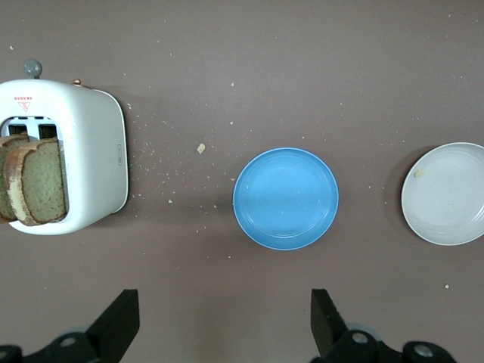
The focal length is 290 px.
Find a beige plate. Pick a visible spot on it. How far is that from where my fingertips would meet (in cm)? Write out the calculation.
Where the fingertips would meet: pixel (225, 295), depth ≈ 16.4 cm
Beige plate: pixel (447, 193), depth ≈ 55.5 cm
Forward = object depth - fingertip depth = 55.5 - 16.4 = 39.1 cm
Right of the fingertips ≈ 39.8 cm
Down from the fingertips ≈ -4.5 cm
Straight-line distance = √(forward² + right² + down²) = √(39.1² + 39.8² + (-4.5)²) = 56.0 cm
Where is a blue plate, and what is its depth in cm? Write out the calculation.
Position in the image: (286, 197)
Edges: (249, 235), (323, 161)
Span in the image = √((323 - 249)² + (235 - 161)²) = 105 px
Physical span ≈ 20.0 cm
Distance = focal length · physical span / span in the image = 290 · 20.0 / 105 = 55.2 cm
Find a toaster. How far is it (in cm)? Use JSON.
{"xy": [91, 165], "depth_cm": 43.0}
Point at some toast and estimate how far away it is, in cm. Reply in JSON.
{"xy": [33, 181], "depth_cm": 36.1}
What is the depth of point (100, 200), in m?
0.463
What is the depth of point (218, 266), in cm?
60.3
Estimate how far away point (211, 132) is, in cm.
55.7
